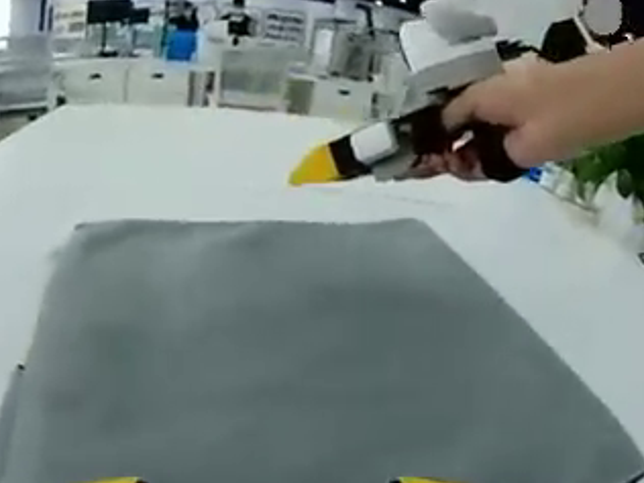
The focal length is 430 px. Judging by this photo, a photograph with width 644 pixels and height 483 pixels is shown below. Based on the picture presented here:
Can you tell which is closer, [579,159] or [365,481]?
[365,481]

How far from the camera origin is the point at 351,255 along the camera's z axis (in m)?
0.395

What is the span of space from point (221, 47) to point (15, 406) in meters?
2.851

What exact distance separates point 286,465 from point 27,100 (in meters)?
2.861

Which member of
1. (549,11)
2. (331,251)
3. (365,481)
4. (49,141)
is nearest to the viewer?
(365,481)

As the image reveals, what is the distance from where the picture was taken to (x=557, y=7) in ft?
8.845

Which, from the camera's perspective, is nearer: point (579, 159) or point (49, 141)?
point (49, 141)

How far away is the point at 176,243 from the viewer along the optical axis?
1.170ft

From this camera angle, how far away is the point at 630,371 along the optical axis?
0.305 metres

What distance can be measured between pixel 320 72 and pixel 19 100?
208.0 cm

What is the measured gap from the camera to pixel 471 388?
25.5 centimetres

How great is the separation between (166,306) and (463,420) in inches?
8.01

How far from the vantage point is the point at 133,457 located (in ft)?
0.542

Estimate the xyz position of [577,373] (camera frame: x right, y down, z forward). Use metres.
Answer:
(0.208, 0.099, 0.290)

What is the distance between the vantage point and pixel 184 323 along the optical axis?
0.263 m

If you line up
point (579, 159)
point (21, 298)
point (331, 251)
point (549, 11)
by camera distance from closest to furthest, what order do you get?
point (21, 298) → point (331, 251) → point (579, 159) → point (549, 11)

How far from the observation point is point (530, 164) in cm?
26.4

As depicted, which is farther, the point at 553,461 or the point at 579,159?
the point at 579,159

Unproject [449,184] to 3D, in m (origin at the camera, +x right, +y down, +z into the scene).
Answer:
(0.222, -0.102, 0.730)

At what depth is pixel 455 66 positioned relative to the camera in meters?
0.275

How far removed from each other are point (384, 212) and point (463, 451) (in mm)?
352

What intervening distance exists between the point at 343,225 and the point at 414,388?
238 mm

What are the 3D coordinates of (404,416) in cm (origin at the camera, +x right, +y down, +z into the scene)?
(4.7, 9.6, 22.4)
